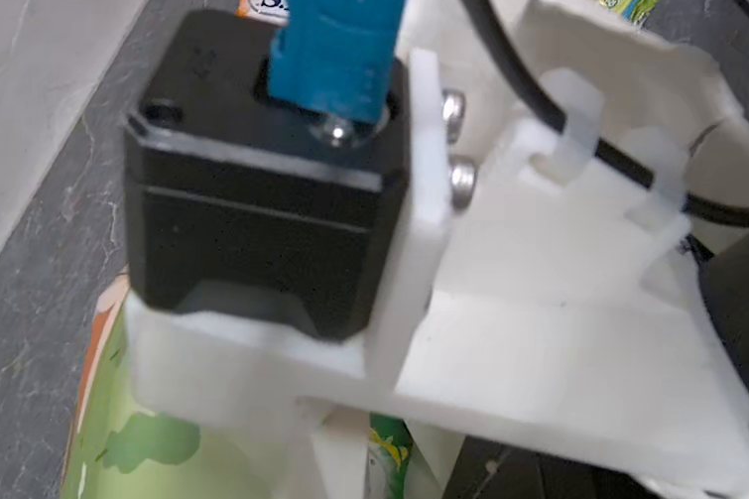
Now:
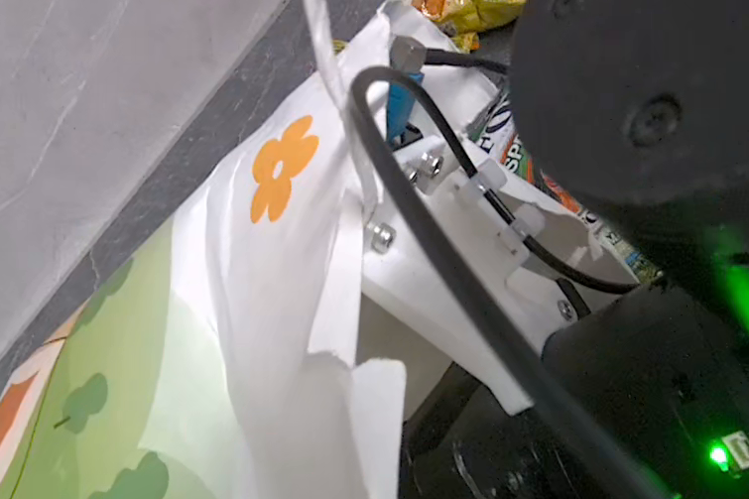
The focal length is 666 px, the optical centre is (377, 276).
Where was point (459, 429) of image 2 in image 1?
moved
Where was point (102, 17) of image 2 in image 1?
out of view
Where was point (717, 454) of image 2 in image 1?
moved
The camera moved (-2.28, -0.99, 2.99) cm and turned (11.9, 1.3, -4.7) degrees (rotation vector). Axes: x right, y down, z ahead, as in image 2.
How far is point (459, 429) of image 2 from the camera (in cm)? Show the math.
Match in image 1: it moved, so can't triangulate
Depth ≈ 14.3 cm
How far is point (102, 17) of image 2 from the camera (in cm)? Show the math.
Match in image 1: out of view, so can't triangulate
Depth ≈ 57.5 cm
